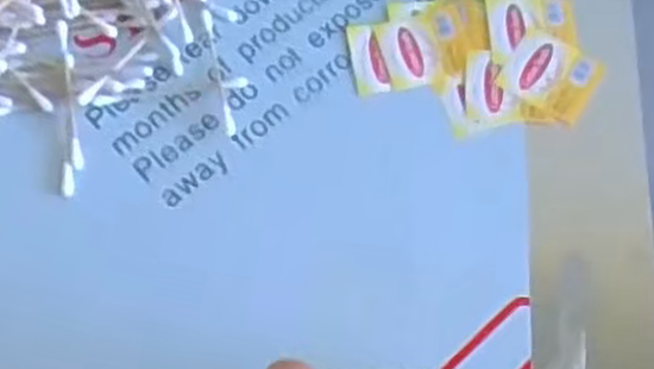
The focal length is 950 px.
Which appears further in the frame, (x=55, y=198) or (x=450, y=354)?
(x=55, y=198)

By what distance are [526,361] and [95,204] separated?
0.21 metres

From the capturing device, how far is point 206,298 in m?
0.42

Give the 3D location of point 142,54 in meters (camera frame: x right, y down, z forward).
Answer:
(-0.089, -0.063, 0.470)

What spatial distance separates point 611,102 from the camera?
449mm

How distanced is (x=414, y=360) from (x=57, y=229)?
0.17 meters

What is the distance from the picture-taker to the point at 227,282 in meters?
0.42

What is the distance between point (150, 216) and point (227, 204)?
0.04 metres

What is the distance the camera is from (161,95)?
1.521 ft

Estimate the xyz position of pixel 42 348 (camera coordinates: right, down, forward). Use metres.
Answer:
(-0.123, 0.071, 0.424)

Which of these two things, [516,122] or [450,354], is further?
[516,122]

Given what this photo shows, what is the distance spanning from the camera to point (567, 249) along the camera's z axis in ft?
1.38

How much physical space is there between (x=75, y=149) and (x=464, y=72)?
0.19m

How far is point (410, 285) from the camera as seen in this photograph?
41.9 centimetres

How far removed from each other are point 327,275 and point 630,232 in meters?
0.14

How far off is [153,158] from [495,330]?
17.6 centimetres

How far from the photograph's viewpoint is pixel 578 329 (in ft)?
1.33

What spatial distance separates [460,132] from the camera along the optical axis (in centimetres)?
44.8

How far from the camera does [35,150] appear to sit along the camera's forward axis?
455 mm

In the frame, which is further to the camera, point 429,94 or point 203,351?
point 429,94

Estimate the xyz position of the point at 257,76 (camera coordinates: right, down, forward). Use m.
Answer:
(-0.033, -0.052, 0.466)
